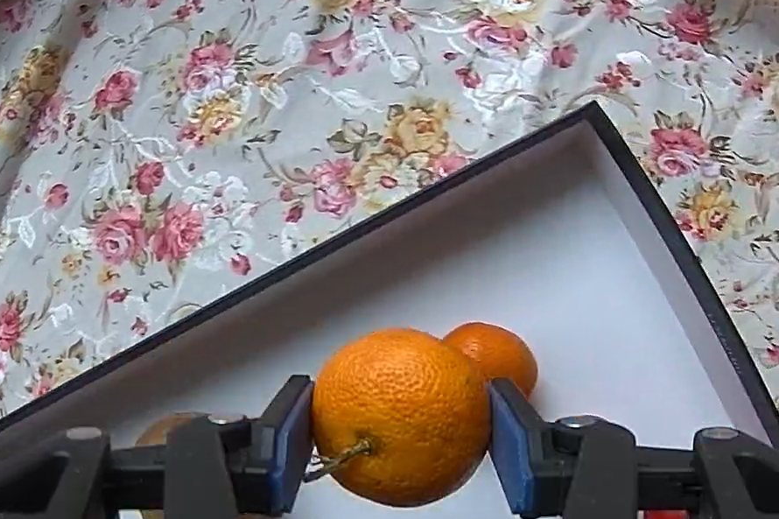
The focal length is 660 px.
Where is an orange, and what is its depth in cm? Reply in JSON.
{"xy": [398, 396], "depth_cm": 12.3}
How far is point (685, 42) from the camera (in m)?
0.285
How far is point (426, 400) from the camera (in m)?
0.123
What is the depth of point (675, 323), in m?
0.255
